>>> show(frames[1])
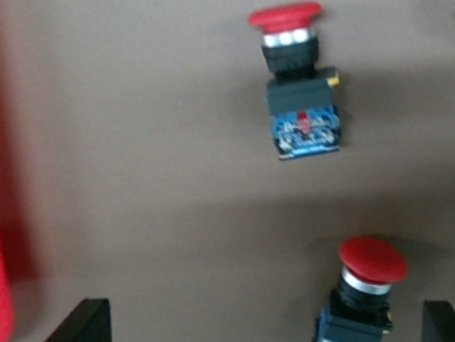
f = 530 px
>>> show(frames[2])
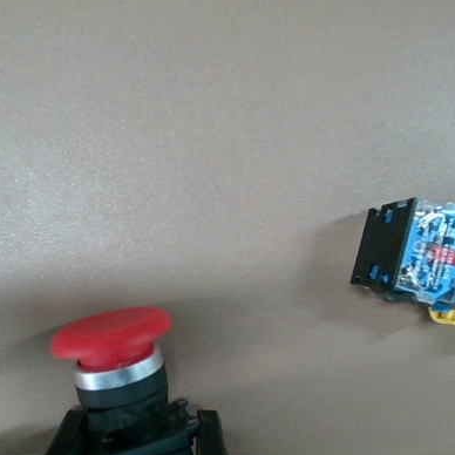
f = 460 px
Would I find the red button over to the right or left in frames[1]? Right.
